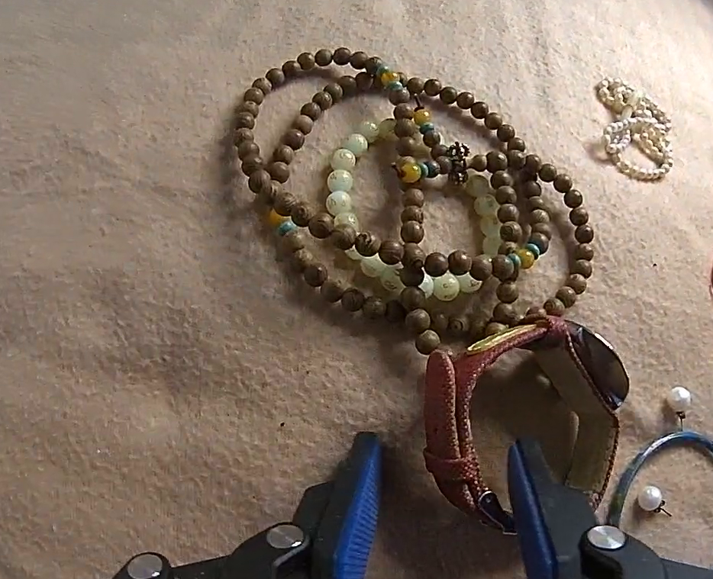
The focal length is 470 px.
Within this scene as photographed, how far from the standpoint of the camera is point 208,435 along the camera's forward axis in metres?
0.12

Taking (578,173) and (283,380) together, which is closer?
(283,380)

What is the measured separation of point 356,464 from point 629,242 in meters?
0.13

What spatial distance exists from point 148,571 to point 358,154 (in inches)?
5.05

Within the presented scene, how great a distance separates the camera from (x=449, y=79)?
6.52 inches

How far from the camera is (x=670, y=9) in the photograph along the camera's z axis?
230 millimetres

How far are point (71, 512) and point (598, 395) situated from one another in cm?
15.5

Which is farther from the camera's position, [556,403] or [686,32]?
[686,32]

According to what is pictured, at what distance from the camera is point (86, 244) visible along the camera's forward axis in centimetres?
12.9

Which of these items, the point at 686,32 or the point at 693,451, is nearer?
the point at 693,451

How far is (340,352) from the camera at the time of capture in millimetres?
129

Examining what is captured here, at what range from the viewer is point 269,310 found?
0.13m

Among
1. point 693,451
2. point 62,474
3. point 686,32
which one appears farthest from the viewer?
point 686,32

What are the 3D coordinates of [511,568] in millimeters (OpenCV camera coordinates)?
(42, 81, 113)

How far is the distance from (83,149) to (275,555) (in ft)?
0.46

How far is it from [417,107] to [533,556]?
13.4cm

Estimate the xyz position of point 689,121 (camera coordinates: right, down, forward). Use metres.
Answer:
(0.166, -0.092, 0.187)

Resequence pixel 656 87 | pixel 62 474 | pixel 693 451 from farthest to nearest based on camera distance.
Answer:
1. pixel 656 87
2. pixel 693 451
3. pixel 62 474

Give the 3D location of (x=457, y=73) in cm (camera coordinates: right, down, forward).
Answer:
(3.6, -8.5, 16.8)

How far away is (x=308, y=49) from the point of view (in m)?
0.16

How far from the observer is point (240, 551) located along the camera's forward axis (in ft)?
0.23

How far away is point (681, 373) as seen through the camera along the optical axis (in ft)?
0.46
